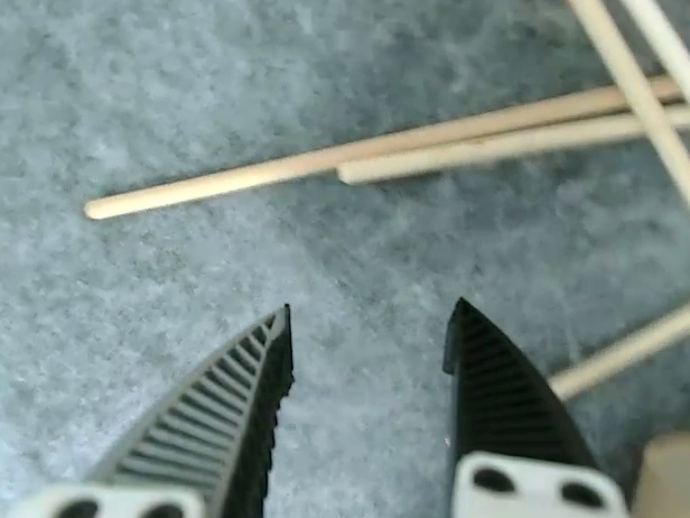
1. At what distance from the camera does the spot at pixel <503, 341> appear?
11.4 cm
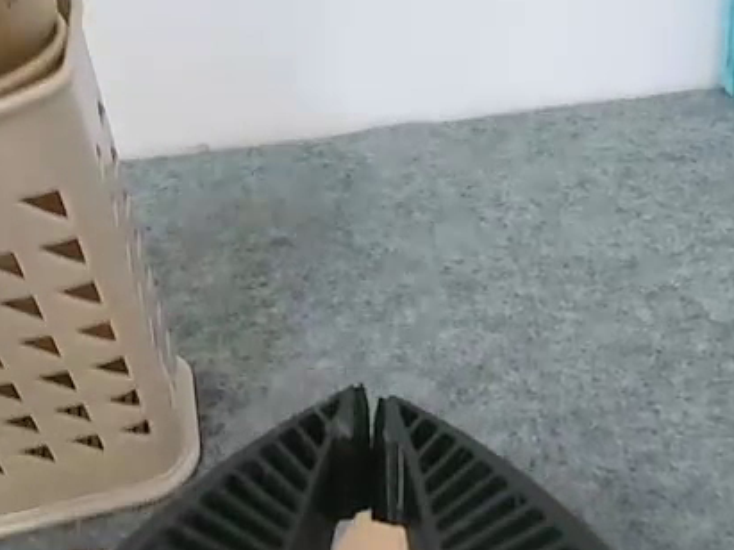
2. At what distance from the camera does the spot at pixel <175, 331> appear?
37.5 cm
